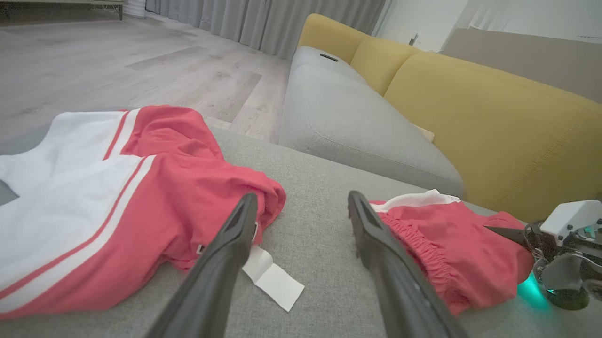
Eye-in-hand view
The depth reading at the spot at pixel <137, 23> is 221.9 cm.
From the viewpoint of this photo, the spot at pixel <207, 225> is 15.6 cm away.
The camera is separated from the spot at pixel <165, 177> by 17.2 cm.
